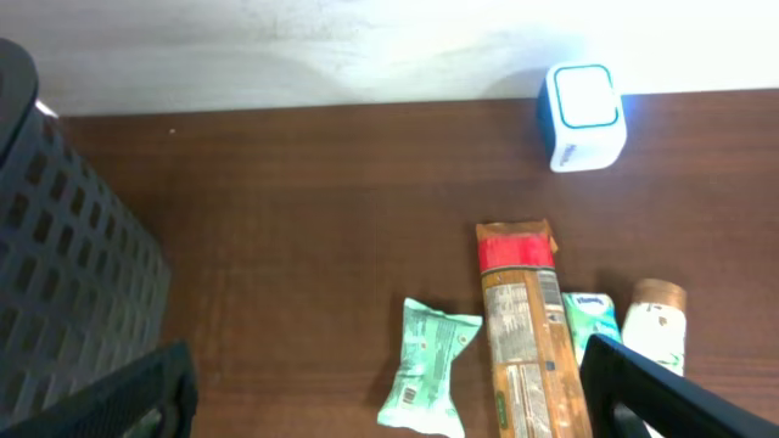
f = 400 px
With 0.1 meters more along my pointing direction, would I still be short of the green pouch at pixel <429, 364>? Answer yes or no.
yes
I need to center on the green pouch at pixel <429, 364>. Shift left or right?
right
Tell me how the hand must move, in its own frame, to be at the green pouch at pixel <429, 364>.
right 0.038 meters, down 0.234 meters, forward 0.224 meters
